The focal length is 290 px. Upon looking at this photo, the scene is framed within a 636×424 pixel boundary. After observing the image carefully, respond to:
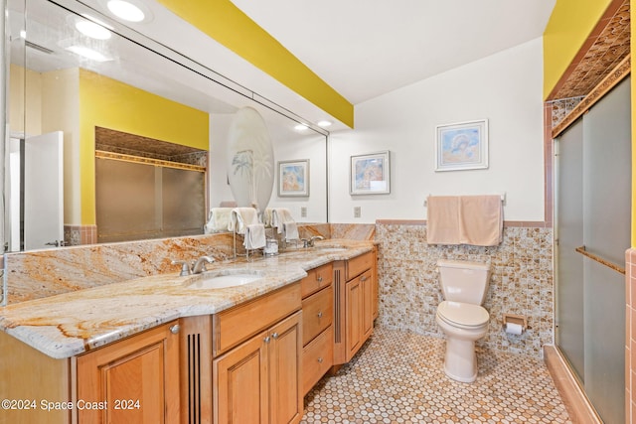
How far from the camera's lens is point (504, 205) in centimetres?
233

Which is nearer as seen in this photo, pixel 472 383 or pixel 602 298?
pixel 602 298

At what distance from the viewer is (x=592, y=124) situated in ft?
5.00

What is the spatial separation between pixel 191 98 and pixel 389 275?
85.4 inches

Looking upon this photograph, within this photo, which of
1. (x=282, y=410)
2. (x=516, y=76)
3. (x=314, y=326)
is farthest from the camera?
(x=516, y=76)

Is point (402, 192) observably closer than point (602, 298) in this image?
No

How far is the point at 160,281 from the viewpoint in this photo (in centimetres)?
130

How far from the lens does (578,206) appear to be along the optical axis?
5.68 ft

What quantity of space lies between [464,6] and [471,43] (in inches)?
20.9

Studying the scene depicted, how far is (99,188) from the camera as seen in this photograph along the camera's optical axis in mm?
1343

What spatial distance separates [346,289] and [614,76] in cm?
174

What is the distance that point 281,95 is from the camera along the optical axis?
212cm

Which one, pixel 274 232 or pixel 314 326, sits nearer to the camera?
pixel 314 326

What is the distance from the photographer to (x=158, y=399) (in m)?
0.88

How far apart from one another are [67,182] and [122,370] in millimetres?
884

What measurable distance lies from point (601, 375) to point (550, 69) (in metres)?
1.89

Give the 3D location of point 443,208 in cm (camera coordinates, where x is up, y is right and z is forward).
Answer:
(3, 106, 247)

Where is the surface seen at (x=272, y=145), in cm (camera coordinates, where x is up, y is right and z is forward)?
(54, -37, 236)

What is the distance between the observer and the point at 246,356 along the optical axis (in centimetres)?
114

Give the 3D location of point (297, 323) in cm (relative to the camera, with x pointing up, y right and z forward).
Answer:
(-56, -10, 148)

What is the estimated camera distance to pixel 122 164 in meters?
1.44

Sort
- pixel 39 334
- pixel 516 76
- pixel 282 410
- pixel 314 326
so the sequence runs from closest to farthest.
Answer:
pixel 39 334
pixel 282 410
pixel 314 326
pixel 516 76

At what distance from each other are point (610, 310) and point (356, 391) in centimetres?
139
